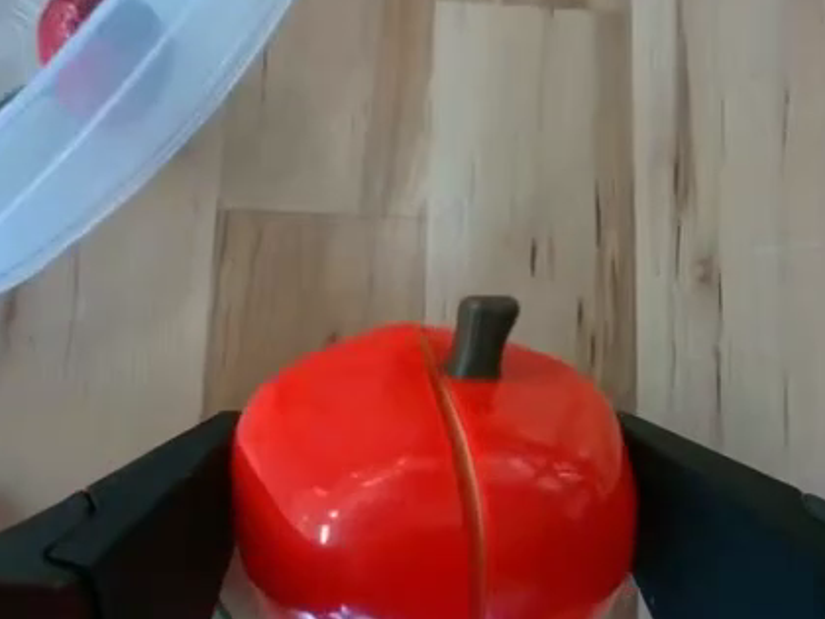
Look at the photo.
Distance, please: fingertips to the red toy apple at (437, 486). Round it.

3 cm.

